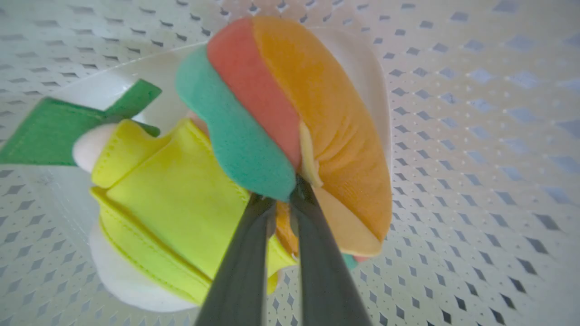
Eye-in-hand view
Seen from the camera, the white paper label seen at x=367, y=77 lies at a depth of 144 millimetres.
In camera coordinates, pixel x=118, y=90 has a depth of 141 millimetres.
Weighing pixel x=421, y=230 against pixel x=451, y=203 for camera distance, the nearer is pixel x=451, y=203.
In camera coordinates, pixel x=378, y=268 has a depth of 178 millimetres.
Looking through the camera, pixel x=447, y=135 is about 114 millimetres away.
